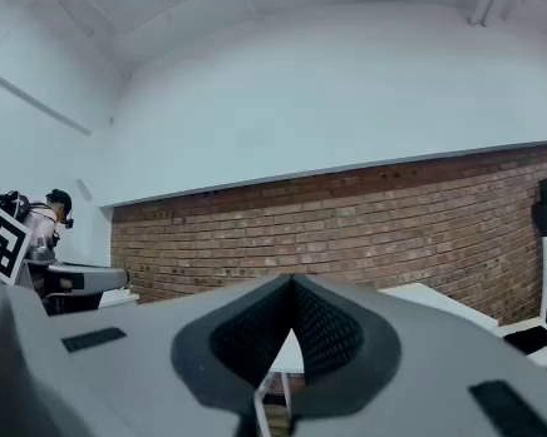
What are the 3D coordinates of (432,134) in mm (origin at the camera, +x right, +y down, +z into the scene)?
(872, -436, 757)

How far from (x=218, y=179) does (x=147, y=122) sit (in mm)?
1043

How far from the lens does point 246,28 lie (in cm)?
124.0

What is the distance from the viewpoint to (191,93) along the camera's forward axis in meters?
1.278

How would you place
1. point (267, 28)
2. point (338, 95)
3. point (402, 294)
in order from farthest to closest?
point (267, 28) → point (338, 95) → point (402, 294)

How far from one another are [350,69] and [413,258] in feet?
4.055

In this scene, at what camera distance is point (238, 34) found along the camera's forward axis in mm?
1248

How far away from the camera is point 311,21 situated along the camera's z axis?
1.057 meters

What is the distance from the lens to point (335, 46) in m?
0.973

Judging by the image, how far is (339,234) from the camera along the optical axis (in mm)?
1007

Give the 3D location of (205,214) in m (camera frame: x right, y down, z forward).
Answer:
(-0.465, -0.018, 1.273)

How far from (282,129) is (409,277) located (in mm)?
1100

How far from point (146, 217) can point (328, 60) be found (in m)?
1.844

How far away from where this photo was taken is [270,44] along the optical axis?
3.706 ft

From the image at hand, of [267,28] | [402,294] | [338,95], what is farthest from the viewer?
[267,28]

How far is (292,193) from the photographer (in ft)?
3.642

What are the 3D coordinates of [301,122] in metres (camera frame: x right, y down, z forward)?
(0.157, -0.556, 0.988)

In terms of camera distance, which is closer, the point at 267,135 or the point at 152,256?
the point at 267,135

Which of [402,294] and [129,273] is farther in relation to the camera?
[129,273]

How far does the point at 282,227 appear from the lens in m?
1.106

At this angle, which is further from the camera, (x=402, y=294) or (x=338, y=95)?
(x=338, y=95)

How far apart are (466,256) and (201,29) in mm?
2955

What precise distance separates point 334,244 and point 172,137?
4.428 feet
